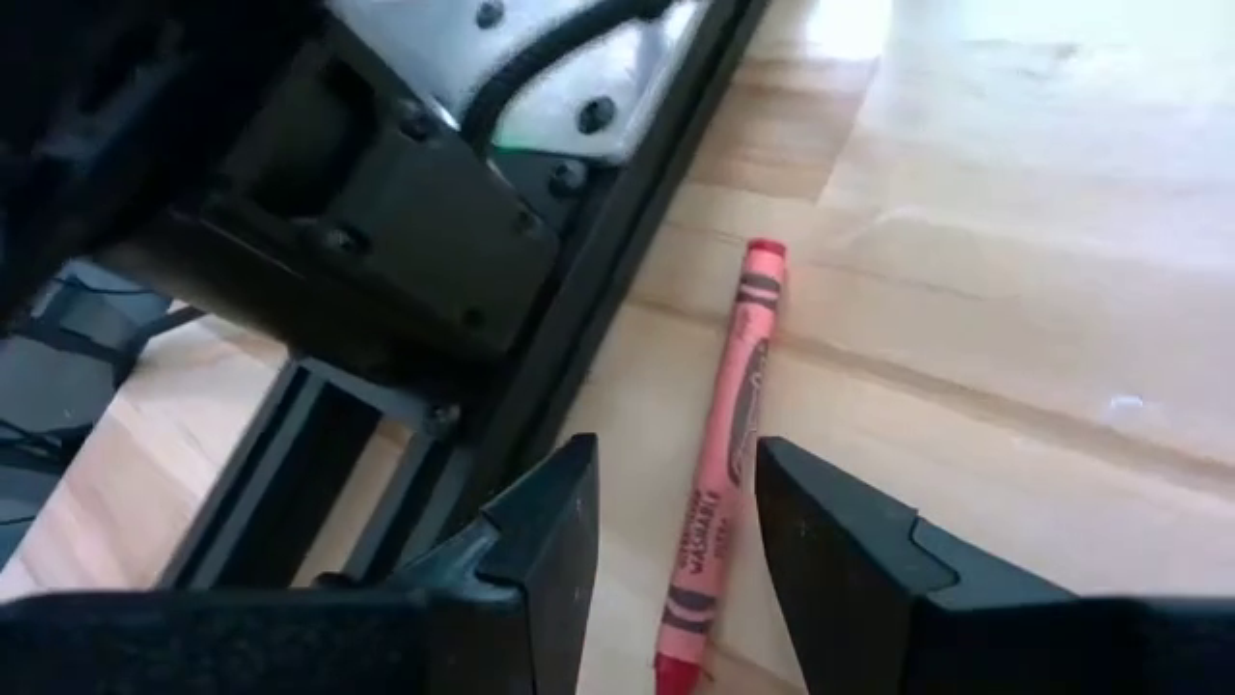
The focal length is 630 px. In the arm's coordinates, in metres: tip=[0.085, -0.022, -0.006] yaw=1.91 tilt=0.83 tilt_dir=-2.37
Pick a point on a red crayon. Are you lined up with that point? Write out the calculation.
Red crayon: at (726, 456)
Where the gripper would land if it went straight down: (702, 474)
Error right in the picture ≈ 0.004 m
Error up in the picture ≈ 0.004 m
Picture right, in the arm's axes = (cos(yaw), sin(yaw)) = (cos(1.91), sin(1.91)) = (-0.333, 0.943)
Picture up, in the arm's axes = (-sin(yaw), cos(yaw)) = (-0.943, -0.333)
Move = error right × picture right + error up × picture up = 0.004 × (-0.333, 0.943) + 0.004 × (-0.943, -0.333) = (-0.005, 0.002) m
Target = tip + move = (0.085, -0.022) + (-0.005, 0.002) = (0.080, -0.020) m
Distance to move = √((-0.005)² + 0.002²) = 0.005 m
Lined up (within 0.02 m)? 0.005 < 0.02, so yes
